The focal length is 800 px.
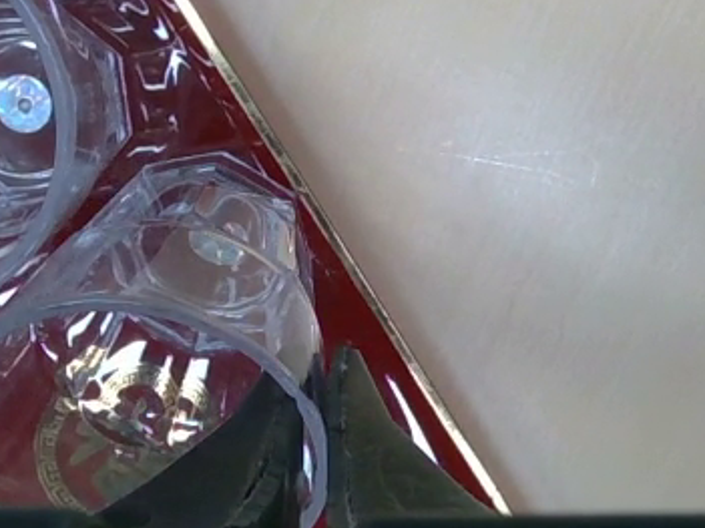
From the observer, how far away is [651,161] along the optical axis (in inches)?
8.04

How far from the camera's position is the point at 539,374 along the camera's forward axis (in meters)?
0.22

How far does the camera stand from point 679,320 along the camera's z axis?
21.5 cm

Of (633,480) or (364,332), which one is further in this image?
(633,480)

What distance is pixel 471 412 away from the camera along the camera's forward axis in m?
0.22

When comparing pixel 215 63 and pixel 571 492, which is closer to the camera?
pixel 215 63

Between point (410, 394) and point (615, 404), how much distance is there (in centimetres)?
6.1

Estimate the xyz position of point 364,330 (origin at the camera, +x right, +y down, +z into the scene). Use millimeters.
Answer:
(3, 17, 200)

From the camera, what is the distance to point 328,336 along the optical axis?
202 mm

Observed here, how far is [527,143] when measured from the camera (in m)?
0.20

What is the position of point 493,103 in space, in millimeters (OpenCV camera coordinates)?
(35, -40, 198)

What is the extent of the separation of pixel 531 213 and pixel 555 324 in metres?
0.03

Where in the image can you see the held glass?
(133, 380)

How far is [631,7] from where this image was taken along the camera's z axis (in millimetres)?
195

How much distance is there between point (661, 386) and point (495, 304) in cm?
5.4

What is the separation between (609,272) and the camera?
0.692 feet

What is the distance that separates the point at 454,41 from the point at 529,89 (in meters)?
0.02

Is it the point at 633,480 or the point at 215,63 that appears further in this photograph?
the point at 633,480
